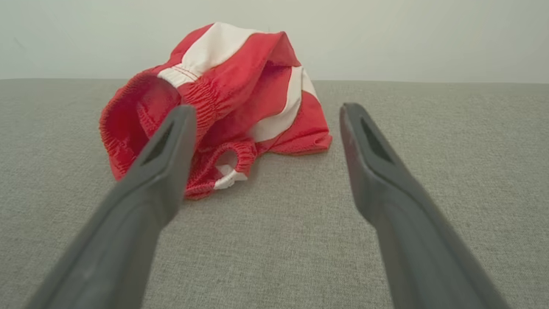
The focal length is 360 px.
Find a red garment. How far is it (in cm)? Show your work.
Pixel: (232, 73)
Edges: (179, 43), (233, 182)
Span in pixels = √((233 - 179)² + (182 - 43)²) = 149 px
Actual span ≈ 11.6 cm
Distance = focal length · actual span / span in pixels = 360 · 11.6 / 149 = 28.0 cm
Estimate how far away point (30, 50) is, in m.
0.786
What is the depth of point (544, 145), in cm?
34.0
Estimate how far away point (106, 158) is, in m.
0.352
